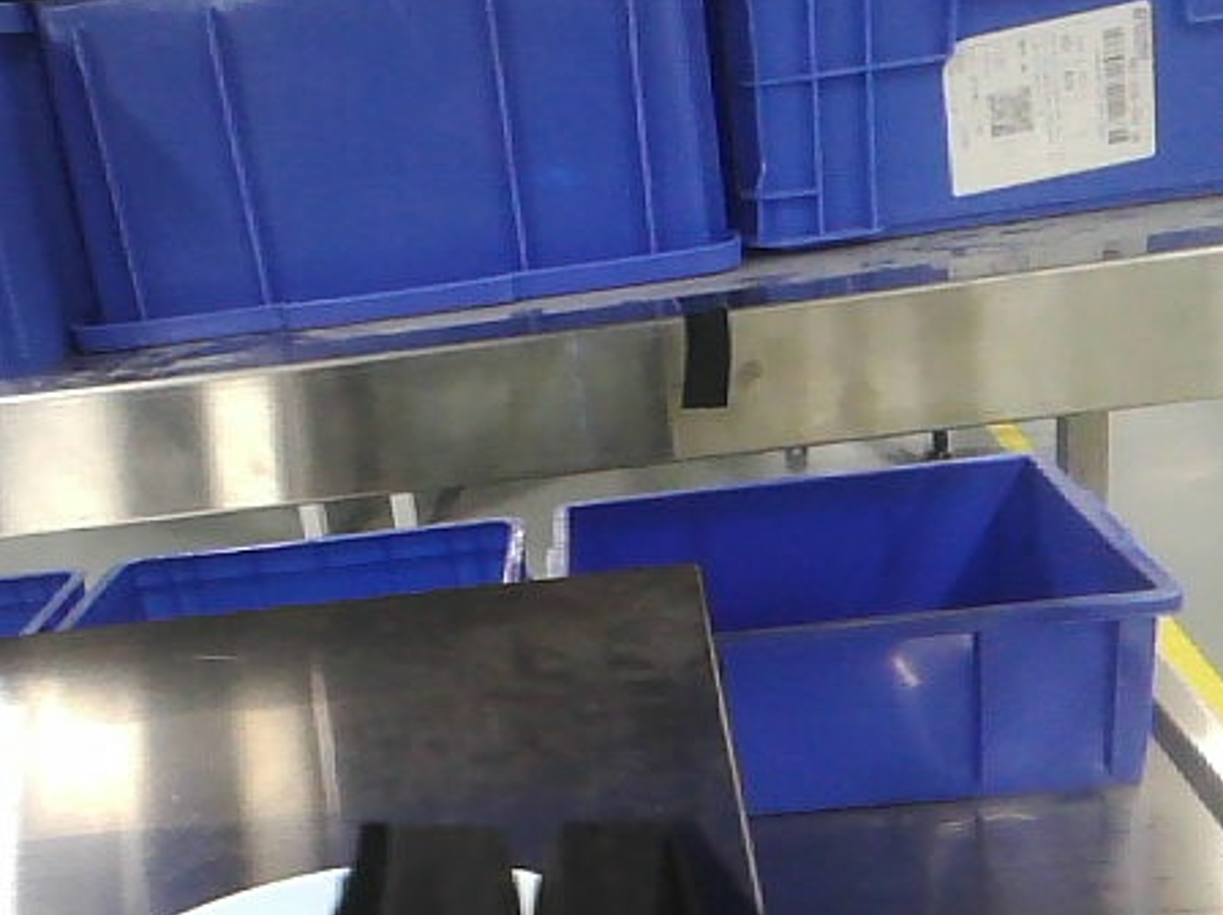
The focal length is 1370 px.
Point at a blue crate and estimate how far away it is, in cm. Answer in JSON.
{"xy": [935, 627], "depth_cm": 104.7}
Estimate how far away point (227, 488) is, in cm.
53.8
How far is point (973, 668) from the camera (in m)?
1.066
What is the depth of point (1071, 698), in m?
1.077
